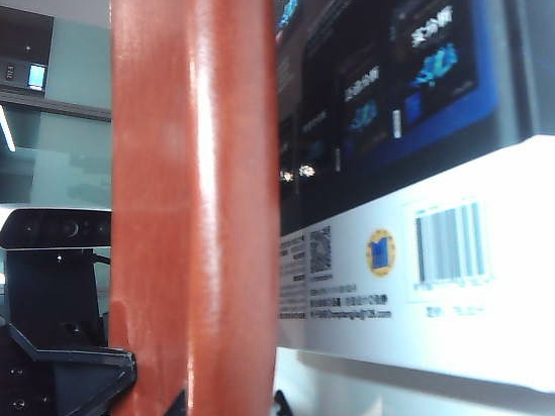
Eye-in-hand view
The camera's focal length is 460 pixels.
Operator: Straight-line distance, the red book at pixel (197, 206) to pixel (208, 291), in millimeters? Digits only.
Robot: 16
Operator: Straight-line distance, pixel (447, 411) to pixel (30, 405), in millimeters? Digits only.
Robot: 189
Operator: Straight-line distance, pixel (98, 245) to pixel (486, 395), in millimeters? Digits only.
Robot: 217
